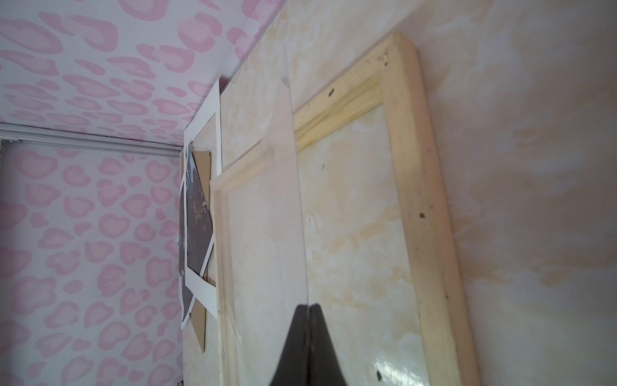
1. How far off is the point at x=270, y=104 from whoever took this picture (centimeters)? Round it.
25 centimeters
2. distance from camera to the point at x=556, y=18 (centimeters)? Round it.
8 centimeters
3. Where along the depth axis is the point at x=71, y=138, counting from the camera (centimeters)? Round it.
59 centimeters
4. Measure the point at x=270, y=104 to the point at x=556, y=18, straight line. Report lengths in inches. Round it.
9 inches
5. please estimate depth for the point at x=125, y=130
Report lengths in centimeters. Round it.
60 centimeters
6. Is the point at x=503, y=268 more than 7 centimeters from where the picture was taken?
yes
